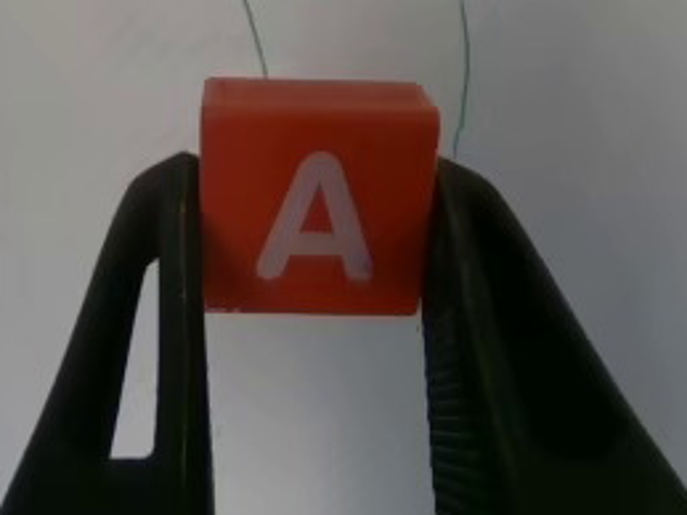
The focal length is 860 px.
| extra camera distance the spot at pixel x=669, y=250 compared to the spot at pixel x=603, y=511 | 136 mm |
| the tile at x=311, y=237 distance from lens | 113 mm |
| distant one of the spot at pixel x=139, y=250, the spot at pixel x=250, y=62 | the spot at pixel x=250, y=62 |
| the spot at pixel x=494, y=57 camera range | 195 mm |
| lens-to-spot at pixel x=99, y=51 distance | 188 mm |
| the spot at pixel x=587, y=99 depth value | 200 mm |
| distance from the tile at x=311, y=237 to the spot at pixel x=494, y=57 | 99 mm |
| the spot at pixel x=99, y=51 to the spot at pixel x=250, y=62 dist | 35 mm |
